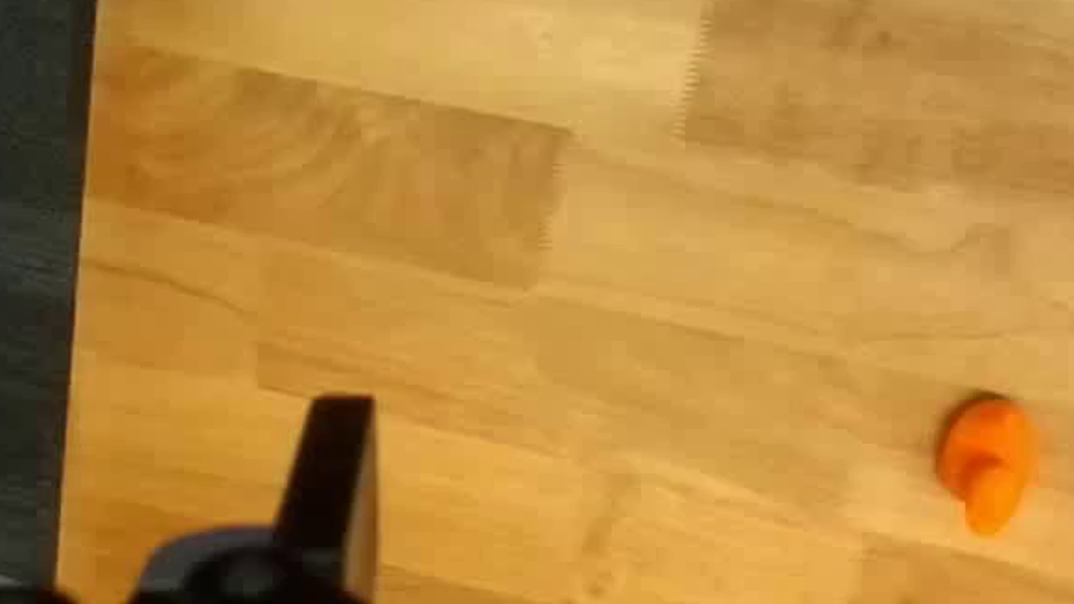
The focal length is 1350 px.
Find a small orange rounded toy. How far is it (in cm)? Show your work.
Pixel: (990, 437)
Opposite edges: (963, 504), (1014, 402)
Size in the image = sqrt((1014 - 963)**2 + (504 - 402)**2) = 114 px
True size ~ 5.0 cm
Distance from the camera = focal length * true size / size in the image = 1350 * 5.0 / 114 = 59.2 cm
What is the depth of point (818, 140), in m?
0.578
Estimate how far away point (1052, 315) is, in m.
0.574
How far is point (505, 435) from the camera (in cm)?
64.7
